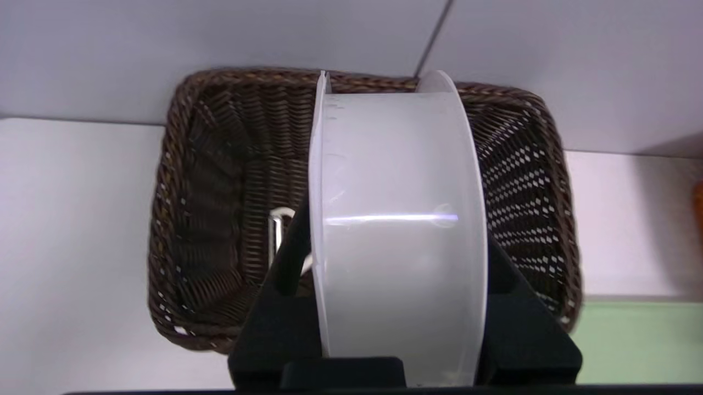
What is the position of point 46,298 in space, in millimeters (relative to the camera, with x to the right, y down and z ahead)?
(-266, 91, 310)

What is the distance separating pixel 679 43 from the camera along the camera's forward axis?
0.816 ft

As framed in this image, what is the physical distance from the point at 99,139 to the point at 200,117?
0.159 m

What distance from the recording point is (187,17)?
0.238 m

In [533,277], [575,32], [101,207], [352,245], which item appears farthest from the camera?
[101,207]

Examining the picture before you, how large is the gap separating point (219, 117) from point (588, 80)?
12.11 inches

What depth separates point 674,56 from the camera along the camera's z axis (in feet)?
0.859

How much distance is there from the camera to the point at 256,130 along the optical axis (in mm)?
328

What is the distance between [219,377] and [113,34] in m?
0.284

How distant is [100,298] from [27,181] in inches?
5.50

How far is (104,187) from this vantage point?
34.4 cm

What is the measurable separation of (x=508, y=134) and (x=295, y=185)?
203 millimetres

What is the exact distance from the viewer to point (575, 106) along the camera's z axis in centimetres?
32.3

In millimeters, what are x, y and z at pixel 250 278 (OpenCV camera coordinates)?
(-88, 75, 321)

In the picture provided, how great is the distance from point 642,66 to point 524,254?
172mm

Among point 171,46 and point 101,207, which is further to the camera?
point 101,207

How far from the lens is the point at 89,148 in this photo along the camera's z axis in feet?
1.164

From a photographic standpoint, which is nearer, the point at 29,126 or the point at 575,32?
the point at 575,32

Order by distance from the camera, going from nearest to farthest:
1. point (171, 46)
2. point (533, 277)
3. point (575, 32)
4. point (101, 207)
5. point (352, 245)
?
point (352, 245) < point (575, 32) < point (171, 46) < point (533, 277) < point (101, 207)

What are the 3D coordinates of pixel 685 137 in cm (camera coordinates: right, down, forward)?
(36.0, -6.1, 37.5)

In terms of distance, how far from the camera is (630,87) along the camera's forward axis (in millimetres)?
296

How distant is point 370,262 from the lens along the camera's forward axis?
0.239 ft
